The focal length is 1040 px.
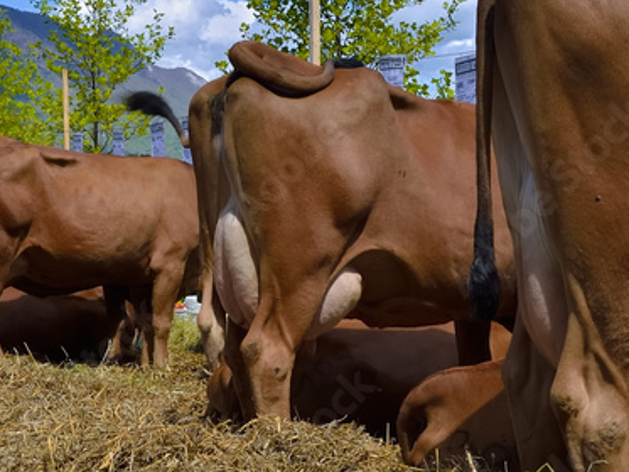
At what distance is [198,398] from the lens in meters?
6.41

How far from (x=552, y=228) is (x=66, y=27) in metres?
19.2

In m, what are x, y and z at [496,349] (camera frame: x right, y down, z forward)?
(0.89, 0.57, 5.52)

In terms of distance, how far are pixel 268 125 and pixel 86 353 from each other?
564 centimetres

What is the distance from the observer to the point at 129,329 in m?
10.1

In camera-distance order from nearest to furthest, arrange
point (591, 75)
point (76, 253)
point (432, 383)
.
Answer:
point (591, 75) < point (432, 383) < point (76, 253)

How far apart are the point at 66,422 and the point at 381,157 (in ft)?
6.74

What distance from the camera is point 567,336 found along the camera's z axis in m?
3.32

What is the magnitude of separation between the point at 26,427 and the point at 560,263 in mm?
3064

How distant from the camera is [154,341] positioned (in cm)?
960

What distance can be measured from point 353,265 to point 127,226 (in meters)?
4.62

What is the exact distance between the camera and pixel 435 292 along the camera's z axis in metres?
5.61

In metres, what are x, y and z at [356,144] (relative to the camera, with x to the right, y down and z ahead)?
(0.20, -0.46, 5.28)

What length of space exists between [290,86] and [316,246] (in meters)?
0.81

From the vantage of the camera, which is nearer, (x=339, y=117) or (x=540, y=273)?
(x=540, y=273)

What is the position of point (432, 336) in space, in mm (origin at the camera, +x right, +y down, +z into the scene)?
(611, 532, 5814)

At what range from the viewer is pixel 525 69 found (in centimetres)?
331

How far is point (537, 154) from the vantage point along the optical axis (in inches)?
130

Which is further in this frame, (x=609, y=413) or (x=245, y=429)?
(x=245, y=429)

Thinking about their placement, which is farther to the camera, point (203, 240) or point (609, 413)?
point (203, 240)

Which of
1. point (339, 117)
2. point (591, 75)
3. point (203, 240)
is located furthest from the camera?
point (203, 240)

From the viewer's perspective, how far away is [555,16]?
3233mm

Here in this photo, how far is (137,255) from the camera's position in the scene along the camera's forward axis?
31.8 ft
